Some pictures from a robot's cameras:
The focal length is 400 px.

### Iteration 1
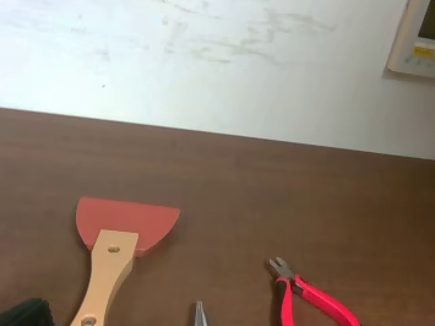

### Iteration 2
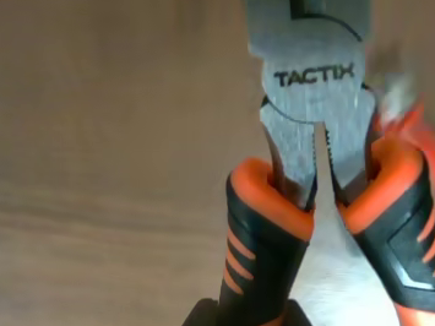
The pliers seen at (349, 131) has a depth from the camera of 0.08m.
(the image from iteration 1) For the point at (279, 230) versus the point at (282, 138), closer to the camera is the point at (279, 230).
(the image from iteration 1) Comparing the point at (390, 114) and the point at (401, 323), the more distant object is the point at (390, 114).
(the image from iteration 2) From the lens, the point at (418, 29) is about 0.21m away.
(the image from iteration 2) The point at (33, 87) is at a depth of 0.23m.
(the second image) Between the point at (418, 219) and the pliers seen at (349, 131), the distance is 0.02m.
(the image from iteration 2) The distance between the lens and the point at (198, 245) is 0.25m.
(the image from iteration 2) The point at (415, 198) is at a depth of 0.07m.
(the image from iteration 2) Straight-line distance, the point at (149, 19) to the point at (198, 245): 0.13m.
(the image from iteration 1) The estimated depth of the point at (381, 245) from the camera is 0.43m.
